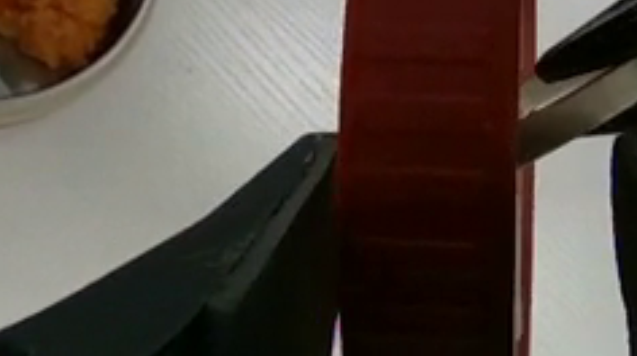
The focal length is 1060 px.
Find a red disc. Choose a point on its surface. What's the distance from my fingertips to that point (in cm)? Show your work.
Where the fingertips would meet: pixel (471, 159), depth ≈ 14.9 cm
Red disc: pixel (435, 198), depth ≈ 11.8 cm
Forward = object depth − fingertip depth = 11.8 − 14.9 = -3.1 cm
Right of the fingertips ≈ -0.4 cm
Down from the fingertips ≈ 0.0 cm
Total distance = √(forward² + right² + down²) = √((-3.1)² + (-0.4)² + 0.0²) = 3.1 cm
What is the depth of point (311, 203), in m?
0.118
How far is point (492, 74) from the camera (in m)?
0.117
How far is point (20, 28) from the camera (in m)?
0.344
